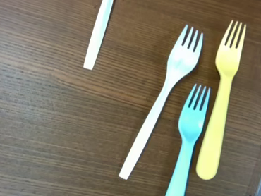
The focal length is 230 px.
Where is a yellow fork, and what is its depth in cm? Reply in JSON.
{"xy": [221, 99], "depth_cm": 23.0}
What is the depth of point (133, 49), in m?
0.23
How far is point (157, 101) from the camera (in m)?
0.23
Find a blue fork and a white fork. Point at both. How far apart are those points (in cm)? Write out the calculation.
Blue fork: at (184, 165), depth ≈ 22.6 cm
White fork: at (163, 99), depth ≈ 22.8 cm
Offset across the image ≈ 6.9 cm
Depth offset = 22.8 - 22.6 = 0.2 cm
Distance = √(offset across the image² + depth offset²) = √(6.9² + 0.2²) = 6.9 cm
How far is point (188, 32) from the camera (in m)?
0.23
